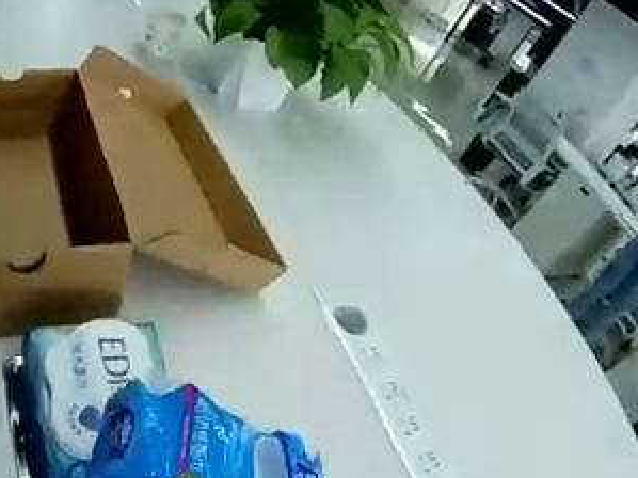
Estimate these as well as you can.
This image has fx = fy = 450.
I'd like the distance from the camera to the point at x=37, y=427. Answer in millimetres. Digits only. 217
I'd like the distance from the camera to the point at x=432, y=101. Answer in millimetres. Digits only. 5347
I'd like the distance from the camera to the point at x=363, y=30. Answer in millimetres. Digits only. 619
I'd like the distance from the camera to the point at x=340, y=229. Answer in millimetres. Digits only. 599
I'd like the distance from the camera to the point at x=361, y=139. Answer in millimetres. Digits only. 868
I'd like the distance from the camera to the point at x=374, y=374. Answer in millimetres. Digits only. 439
